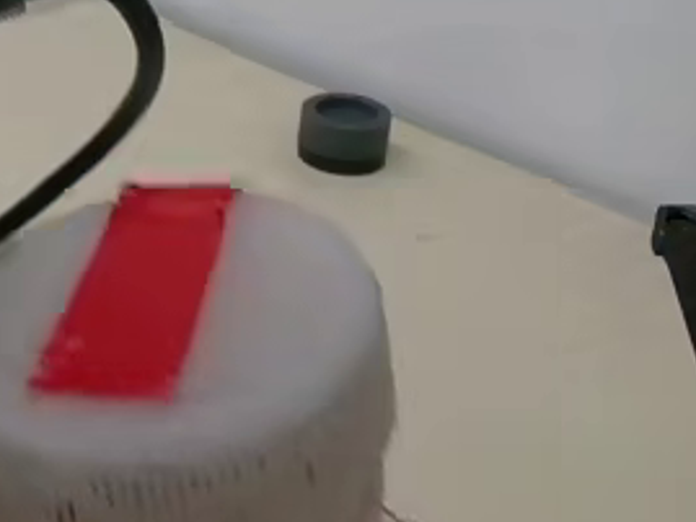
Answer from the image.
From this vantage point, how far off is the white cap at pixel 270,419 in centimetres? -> 7.5 centimeters
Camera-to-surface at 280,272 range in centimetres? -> 8.9 centimeters
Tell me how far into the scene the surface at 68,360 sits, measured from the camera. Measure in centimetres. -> 7.9 centimeters
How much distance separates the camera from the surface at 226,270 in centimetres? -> 8.9 centimeters
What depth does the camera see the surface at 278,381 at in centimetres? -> 7.8 centimeters
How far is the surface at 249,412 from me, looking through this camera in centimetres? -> 7.5 centimeters
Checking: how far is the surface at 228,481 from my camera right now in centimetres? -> 7.4 centimeters
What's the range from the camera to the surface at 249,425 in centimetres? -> 7.4 centimeters
